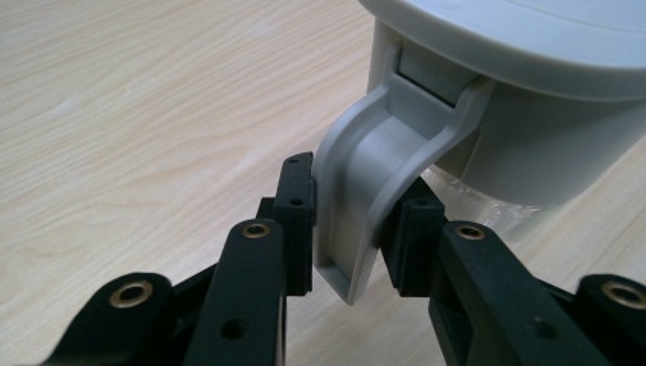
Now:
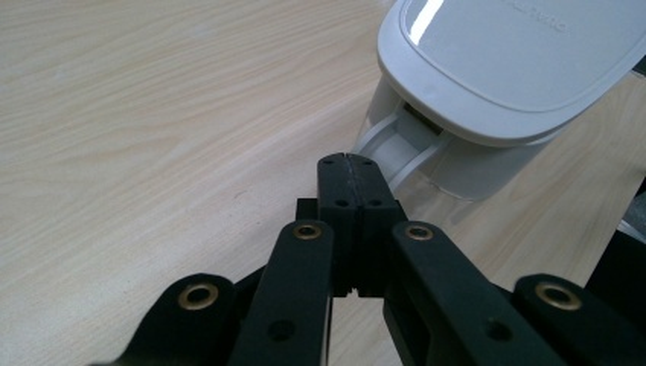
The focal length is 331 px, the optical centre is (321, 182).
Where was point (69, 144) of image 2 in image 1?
[137, 163]
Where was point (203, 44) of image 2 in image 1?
[267, 41]
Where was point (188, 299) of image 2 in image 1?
on the gripper
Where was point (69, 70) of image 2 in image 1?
[137, 86]
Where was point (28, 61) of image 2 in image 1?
[102, 83]
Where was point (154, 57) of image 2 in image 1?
[218, 61]
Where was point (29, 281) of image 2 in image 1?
hidden
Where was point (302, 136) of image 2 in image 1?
hidden
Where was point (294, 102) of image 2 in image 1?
hidden
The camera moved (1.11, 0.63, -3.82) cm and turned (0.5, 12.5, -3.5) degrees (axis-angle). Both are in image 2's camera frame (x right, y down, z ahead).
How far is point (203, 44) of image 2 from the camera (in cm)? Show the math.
In image 1: (267, 41)
Lens distortion: small
Corrected for the turn = (267, 41) rotated by (-0.5, -12.5, 3.5) degrees = (199, 31)
Parallax in y = 31 - 44 = -13 px
Pixels from centre = 31 - 182 = -151 px
Depth = (focal length · move down - pixels from centre · move ahead) / parallax = (331 · 0.63 - (-151) · (-3.82)) / (-13) = (208.53 - 576.82) / (-13) = -368.29 / (-13) = 28.3 cm
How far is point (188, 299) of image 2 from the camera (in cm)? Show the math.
In image 1: it moves with the camera, so can't triangulate
Depth ≈ 5.8 cm
